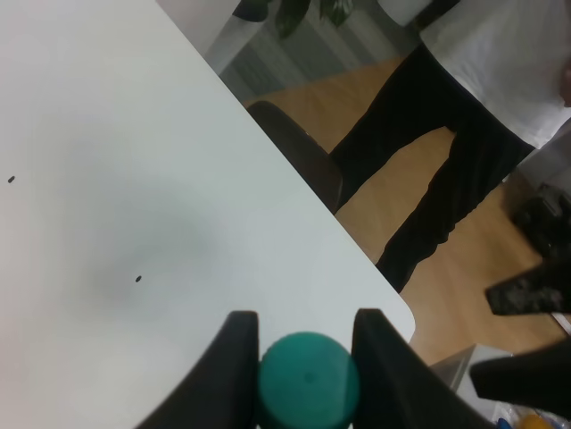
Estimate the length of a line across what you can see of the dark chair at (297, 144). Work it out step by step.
Real span ≈ 27.9 cm
Opposite edges: (261, 101), (339, 196)
Span in pixels = √((339 − 261)² + (196 − 101)²) = 123 px
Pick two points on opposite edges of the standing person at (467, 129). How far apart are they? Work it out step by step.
Real span ≈ 34.3 cm
Opposite edges: (401, 63), (510, 172)
Span in pixels = √((510 − 401)² + (172 − 63)²) = 154 px
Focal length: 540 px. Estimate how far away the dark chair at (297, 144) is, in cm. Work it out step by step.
Depth = focal length × real span ÷ span in pixels = 540 × 27.9 ÷ 123 = 122.5 cm
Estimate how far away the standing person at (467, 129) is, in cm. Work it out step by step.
Depth = focal length × real span ÷ span in pixels = 540 × 34.3 ÷ 154 = 120.3 cm
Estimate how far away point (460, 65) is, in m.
1.09
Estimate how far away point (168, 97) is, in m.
0.61
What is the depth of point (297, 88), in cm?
248.1
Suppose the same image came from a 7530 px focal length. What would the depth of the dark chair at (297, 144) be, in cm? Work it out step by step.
Depth = focal length × real span ÷ span in pixels = 7530 × 27.9 ÷ 123 = 1708.0 cm
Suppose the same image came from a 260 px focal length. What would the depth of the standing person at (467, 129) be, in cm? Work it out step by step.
Depth = focal length × real span ÷ span in pixels = 260 × 34.3 ÷ 154 = 57.9 cm
